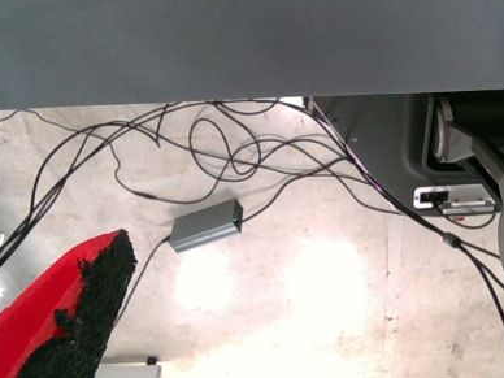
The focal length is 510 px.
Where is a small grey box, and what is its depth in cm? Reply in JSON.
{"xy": [205, 226], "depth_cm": 142.3}
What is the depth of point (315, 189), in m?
1.456
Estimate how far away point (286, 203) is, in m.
1.482
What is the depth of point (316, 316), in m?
1.807
